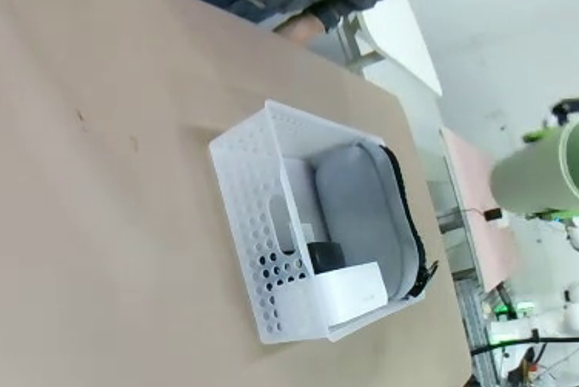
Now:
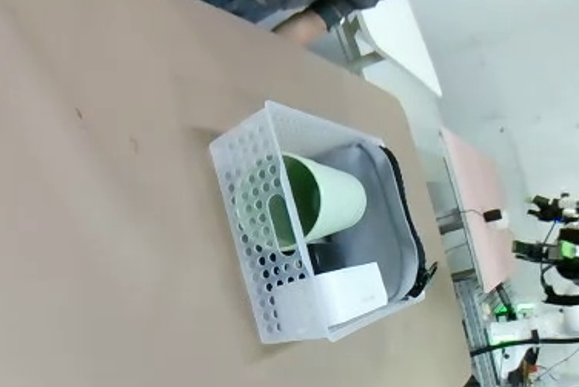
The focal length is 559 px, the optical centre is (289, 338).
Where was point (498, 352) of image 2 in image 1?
[498, 351]
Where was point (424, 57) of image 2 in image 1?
[424, 56]
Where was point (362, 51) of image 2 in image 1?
[362, 51]
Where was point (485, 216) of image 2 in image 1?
[486, 215]
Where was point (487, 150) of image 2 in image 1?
[487, 149]
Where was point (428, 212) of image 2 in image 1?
[429, 210]
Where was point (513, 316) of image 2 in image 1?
[513, 315]
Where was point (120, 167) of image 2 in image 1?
[120, 167]
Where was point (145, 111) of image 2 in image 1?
[145, 111]
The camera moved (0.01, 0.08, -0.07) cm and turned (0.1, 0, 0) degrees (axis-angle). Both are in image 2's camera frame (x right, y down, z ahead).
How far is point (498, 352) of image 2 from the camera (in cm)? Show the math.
Match in image 1: (498, 351)
Lens distortion: too large to triangulate
Depth: about 189.5 cm
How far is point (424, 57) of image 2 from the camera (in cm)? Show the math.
Match in image 1: (424, 56)
Lens distortion: too large to triangulate
Depth: about 140.2 cm
